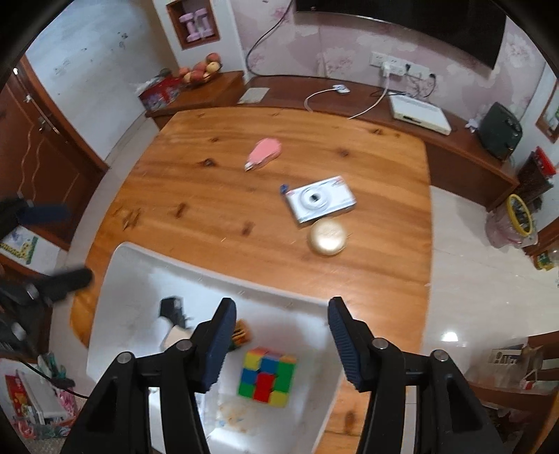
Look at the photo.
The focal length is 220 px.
Tell me how wide the gold round case is. [centimetres] Format: JSON Answer: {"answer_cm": 5.3}
Distance of the white bin from the lens in centimetres? Format: JSON Answer: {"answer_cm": 21.0}
Farther one, the colour cube or the gold round case? Format: JSON Answer: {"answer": "gold round case"}
What distance separates the colour cube @ (267, 377) from the gold round case @ (327, 238) in centimetres? Format: JSON Answer: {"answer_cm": 18.3}
